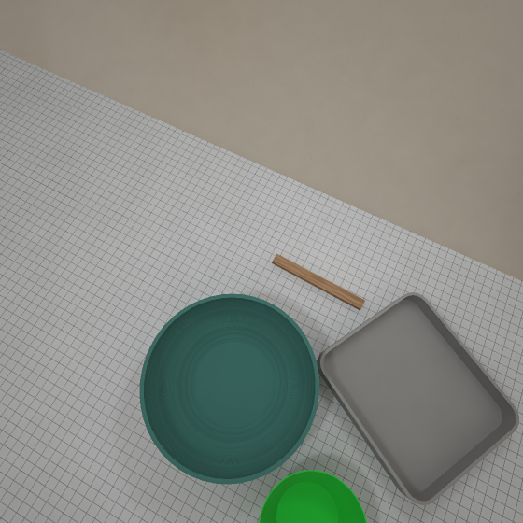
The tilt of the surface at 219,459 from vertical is 34°.
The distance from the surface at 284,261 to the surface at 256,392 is 19.1 centimeters.
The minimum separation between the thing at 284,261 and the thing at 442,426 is 1.7 centimeters.
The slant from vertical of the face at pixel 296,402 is 37°.
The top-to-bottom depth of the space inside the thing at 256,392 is 7.0 centimeters.
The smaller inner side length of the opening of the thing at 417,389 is 17.3 centimeters.
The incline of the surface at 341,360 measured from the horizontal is 0°.
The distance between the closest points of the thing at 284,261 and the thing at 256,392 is 8.5 centimeters.
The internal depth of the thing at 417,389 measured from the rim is 2.6 centimeters.
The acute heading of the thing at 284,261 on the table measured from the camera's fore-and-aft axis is 62°.
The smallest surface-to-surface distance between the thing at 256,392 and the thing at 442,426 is 2.3 centimeters.
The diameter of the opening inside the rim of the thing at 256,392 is 20.3 centimeters.
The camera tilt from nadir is 19°.
